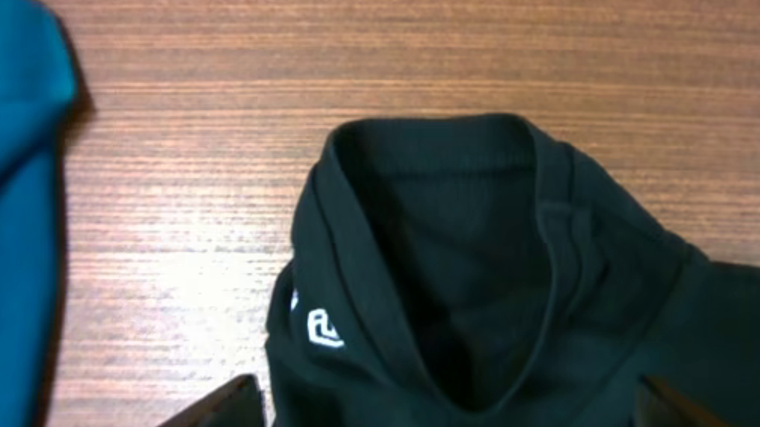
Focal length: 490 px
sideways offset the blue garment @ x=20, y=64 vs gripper left: 6.7in
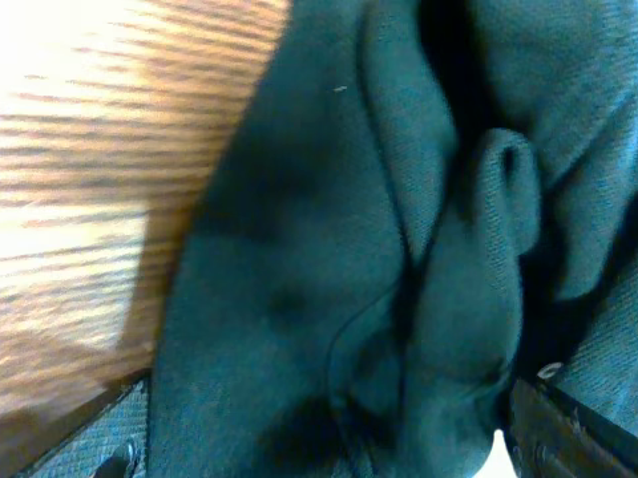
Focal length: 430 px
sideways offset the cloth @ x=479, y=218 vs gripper right: 1.2in
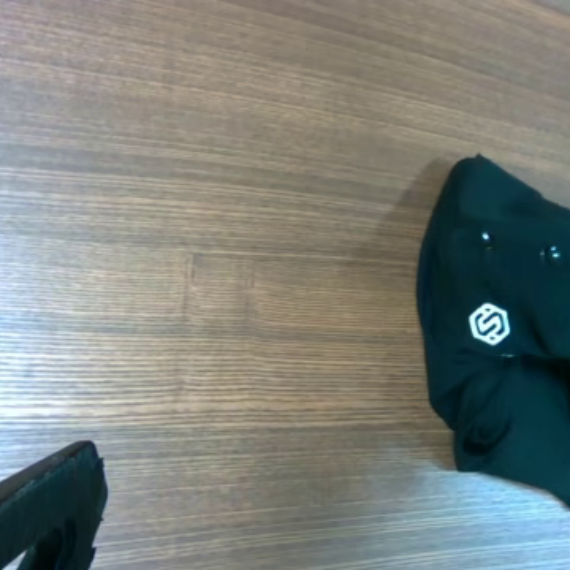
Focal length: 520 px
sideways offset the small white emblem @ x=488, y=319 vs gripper right: 3.2in
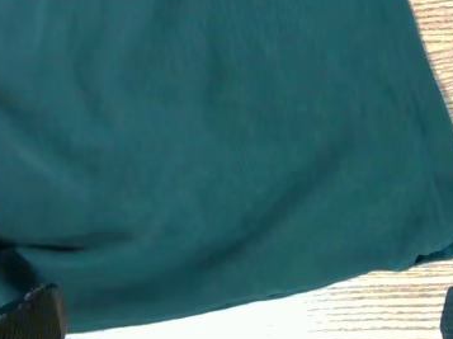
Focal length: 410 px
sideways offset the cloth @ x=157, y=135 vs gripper left: 2.7in
